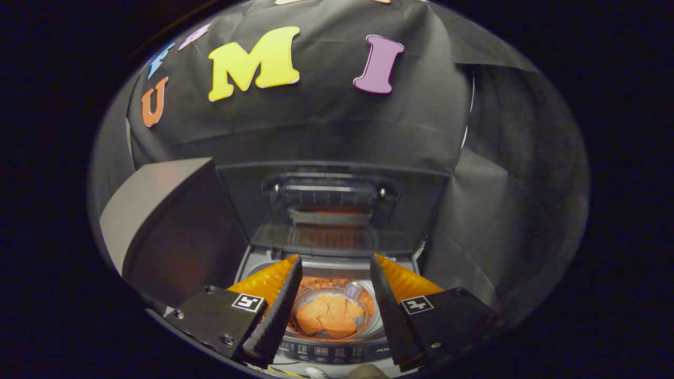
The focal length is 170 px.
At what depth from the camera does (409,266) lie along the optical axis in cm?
28.9

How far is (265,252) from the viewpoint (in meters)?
0.309

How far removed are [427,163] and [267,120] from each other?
0.603 m

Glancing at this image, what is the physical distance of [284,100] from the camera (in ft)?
1.543

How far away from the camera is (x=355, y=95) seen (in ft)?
1.597

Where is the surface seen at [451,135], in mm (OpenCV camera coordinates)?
(381, -223, 467)

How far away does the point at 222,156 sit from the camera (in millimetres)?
562

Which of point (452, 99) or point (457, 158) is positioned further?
point (457, 158)

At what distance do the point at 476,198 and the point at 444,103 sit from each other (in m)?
0.388

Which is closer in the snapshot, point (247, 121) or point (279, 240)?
point (279, 240)

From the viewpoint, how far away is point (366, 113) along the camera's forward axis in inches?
20.95

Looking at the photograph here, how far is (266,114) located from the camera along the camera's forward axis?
0.492 m

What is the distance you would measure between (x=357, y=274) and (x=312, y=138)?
1.685 feet

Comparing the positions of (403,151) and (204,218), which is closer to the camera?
(204,218)

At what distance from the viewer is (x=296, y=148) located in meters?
0.594

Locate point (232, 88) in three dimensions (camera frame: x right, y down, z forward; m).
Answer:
(-0.389, -0.420, 0.388)

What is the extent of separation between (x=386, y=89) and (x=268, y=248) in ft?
2.105

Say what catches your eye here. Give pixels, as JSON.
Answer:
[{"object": "grey top-loading washing machine", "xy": [331, 350]}]
